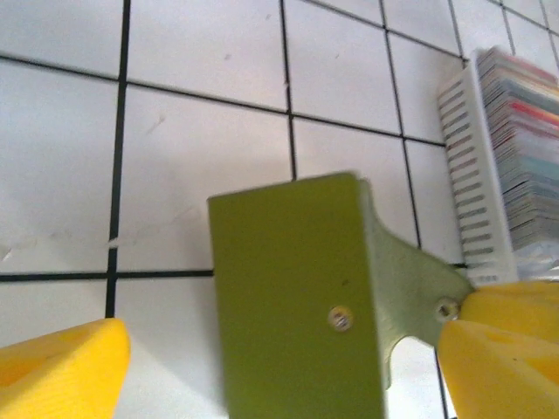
<question>If you ran np.flipud on the photo, which side would the credit cards at (524, 157) appear on, right or left?</question>
<answer>Right</answer>
<question>Which image half, left or right, should the arm drop a lid in so it is on the other side from the credit cards at (524, 157)?</question>
<answer>Left</answer>
